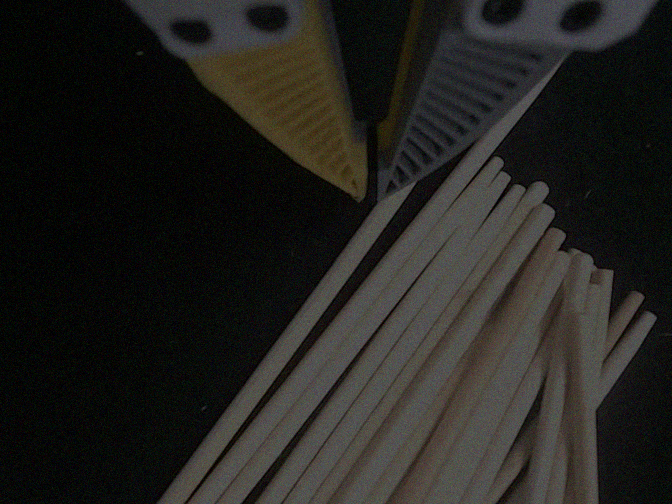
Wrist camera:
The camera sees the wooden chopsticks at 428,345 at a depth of 136 mm.
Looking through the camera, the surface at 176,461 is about 130 mm away.
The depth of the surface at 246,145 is 132 mm.
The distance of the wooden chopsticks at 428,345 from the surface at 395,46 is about 87 mm.
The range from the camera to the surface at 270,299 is 134 mm.
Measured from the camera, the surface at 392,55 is 140 mm away.
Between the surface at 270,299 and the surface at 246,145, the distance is 43 mm.
